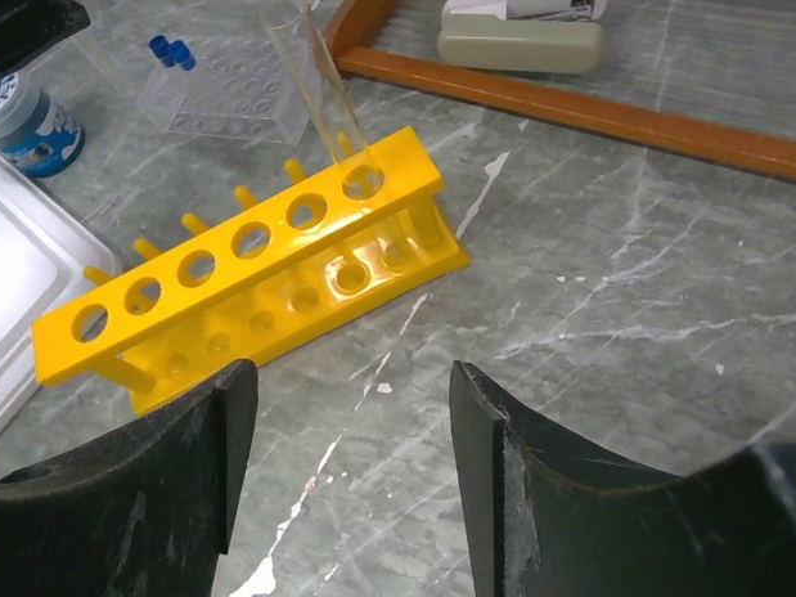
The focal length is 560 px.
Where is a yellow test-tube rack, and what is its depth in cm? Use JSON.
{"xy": [282, 295], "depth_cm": 35.5}
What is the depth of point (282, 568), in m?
0.304
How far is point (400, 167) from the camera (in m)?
0.277
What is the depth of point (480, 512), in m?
0.103
